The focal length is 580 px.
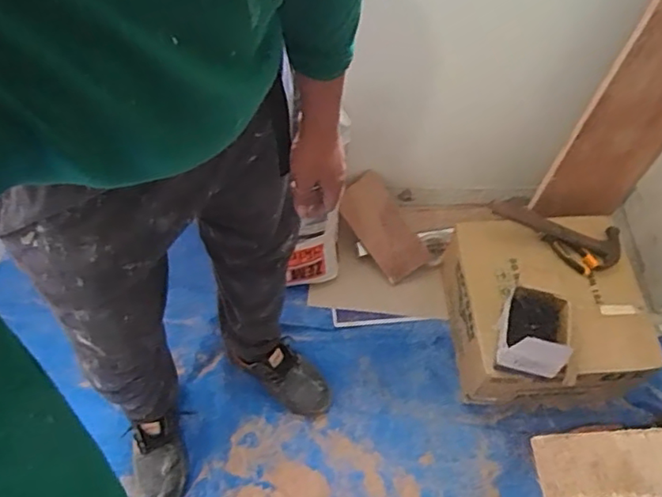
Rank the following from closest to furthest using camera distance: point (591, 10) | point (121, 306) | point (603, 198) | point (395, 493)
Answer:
point (121, 306), point (591, 10), point (395, 493), point (603, 198)

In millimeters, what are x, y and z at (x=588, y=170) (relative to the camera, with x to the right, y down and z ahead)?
(587, -177, 1324)

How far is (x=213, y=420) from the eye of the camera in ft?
4.458

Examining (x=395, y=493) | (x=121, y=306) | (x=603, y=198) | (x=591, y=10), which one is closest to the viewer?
(x=121, y=306)

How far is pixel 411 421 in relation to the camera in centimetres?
134.5

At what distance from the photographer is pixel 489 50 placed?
1.069 m

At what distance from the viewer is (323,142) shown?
69.1 centimetres

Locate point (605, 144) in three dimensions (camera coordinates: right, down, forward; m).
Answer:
(0.589, -0.223, 1.249)

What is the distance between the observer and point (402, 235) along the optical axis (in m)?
1.499

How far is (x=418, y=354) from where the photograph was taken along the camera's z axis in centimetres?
144.5

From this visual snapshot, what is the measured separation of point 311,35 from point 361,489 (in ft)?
3.386

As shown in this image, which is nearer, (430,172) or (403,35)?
(403,35)

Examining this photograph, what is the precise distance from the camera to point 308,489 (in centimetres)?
128.2

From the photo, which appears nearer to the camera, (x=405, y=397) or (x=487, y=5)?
(x=487, y=5)

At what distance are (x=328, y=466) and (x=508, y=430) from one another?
1.389ft

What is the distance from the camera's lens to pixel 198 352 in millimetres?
1426

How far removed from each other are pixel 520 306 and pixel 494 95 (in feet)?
1.395

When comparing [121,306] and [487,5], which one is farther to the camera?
[487,5]

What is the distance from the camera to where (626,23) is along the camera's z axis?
1.011 metres

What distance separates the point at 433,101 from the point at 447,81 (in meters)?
0.062

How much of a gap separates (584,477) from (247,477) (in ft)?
2.919

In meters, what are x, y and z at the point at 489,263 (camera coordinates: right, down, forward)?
(0.355, 0.035, 1.306)

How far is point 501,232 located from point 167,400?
0.817 meters
